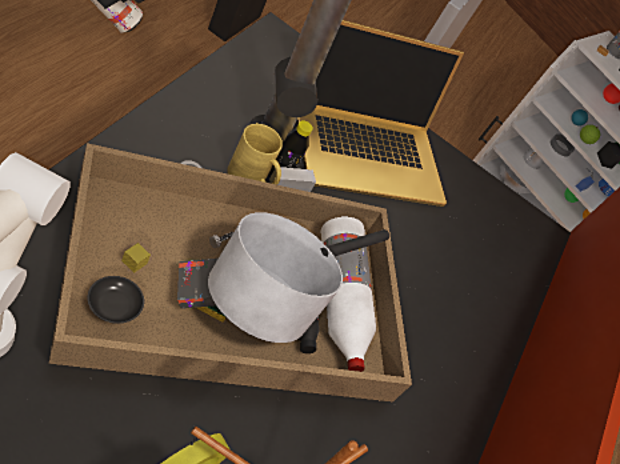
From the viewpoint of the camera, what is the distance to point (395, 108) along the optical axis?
1773 millimetres

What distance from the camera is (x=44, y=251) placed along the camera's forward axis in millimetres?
1253

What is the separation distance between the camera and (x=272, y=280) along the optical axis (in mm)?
1131

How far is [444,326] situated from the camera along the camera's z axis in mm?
1493

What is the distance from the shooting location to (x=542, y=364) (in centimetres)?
137.4

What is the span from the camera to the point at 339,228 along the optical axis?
1.425m

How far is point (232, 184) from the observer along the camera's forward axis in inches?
55.76

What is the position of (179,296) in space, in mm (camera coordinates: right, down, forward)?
(-222, 110, 1248)

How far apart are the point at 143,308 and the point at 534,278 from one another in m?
0.915

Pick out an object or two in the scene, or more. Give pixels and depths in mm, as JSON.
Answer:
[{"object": "box", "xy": [195, 283], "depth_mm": 1263}, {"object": "block", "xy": [295, 179], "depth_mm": 1515}, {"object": "bottle", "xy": [295, 147], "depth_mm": 1488}]

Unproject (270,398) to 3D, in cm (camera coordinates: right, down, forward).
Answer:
(-6.9, 28.5, 124.6)

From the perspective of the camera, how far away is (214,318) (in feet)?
4.249

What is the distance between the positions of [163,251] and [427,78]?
0.787 meters

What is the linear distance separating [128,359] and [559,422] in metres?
0.682
